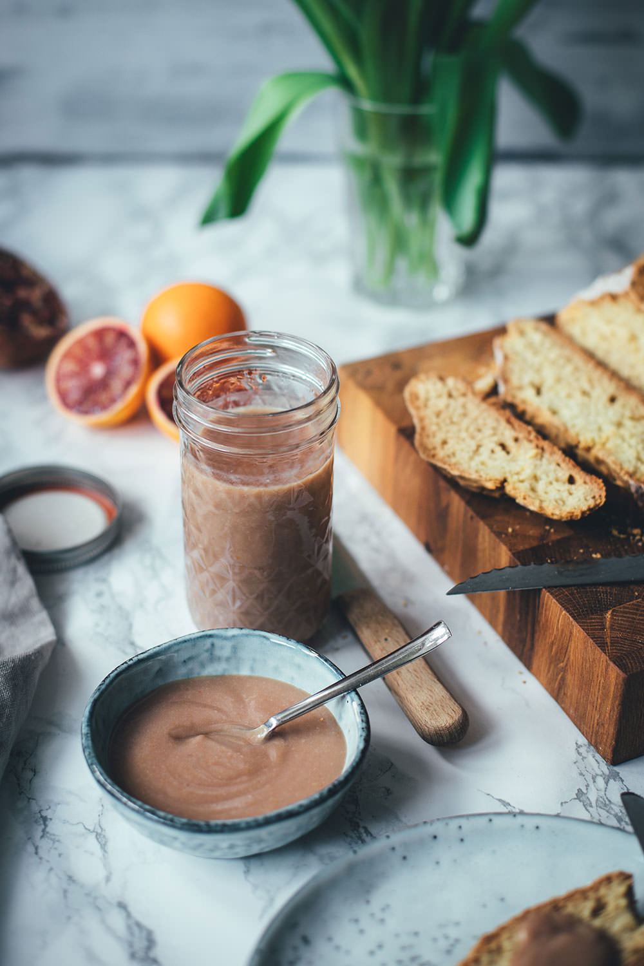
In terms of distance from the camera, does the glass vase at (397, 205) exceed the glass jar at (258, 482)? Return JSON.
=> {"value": true}
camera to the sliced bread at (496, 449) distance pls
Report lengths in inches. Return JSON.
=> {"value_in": 26.8}
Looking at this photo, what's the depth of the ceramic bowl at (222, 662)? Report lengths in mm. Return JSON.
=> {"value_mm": 579}
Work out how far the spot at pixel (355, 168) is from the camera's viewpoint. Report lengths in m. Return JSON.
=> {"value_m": 0.879}
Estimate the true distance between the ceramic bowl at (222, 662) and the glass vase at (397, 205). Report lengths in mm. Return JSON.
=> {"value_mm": 405}
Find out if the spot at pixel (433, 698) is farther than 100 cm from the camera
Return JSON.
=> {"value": false}
